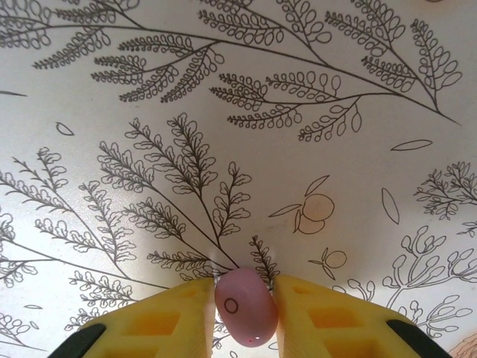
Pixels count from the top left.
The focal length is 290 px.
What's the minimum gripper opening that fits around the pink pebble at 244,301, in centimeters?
1.6

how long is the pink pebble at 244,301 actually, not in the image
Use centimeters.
2.4

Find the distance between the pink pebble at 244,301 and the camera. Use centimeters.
8.2

